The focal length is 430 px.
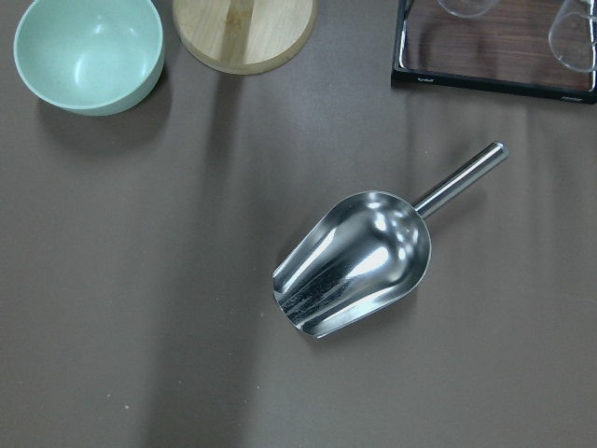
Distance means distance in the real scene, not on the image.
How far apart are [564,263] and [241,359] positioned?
0.32 m

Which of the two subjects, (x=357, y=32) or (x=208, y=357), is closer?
(x=208, y=357)

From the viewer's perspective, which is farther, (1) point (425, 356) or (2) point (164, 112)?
(2) point (164, 112)

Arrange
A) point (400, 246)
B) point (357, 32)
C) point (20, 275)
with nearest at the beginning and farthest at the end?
point (400, 246), point (20, 275), point (357, 32)

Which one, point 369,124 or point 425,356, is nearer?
point 425,356

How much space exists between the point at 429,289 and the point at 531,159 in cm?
16.7

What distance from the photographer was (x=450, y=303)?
0.40 m

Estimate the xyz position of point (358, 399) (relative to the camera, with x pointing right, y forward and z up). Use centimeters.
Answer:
(5.3, 38.5, -15.8)

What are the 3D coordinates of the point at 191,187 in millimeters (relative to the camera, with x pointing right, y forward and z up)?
(-105, 421, 35)

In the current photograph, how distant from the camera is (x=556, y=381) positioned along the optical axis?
38.7 centimetres

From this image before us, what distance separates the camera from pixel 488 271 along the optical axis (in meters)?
0.41

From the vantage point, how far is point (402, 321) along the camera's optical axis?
1.303 feet

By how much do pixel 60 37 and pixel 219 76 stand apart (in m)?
0.16

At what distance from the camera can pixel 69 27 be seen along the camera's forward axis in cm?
42.3

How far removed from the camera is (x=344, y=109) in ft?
1.43

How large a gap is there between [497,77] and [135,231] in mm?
391

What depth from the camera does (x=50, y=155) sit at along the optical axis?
1.400 ft

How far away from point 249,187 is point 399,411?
248mm

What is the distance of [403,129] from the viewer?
43.2 cm

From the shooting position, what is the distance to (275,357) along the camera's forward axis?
15.41 inches

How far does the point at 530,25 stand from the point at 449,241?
0.25 m

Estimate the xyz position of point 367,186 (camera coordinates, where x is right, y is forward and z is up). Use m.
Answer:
(0.066, 0.422, 0.036)

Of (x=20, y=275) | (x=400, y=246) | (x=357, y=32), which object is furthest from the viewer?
(x=357, y=32)
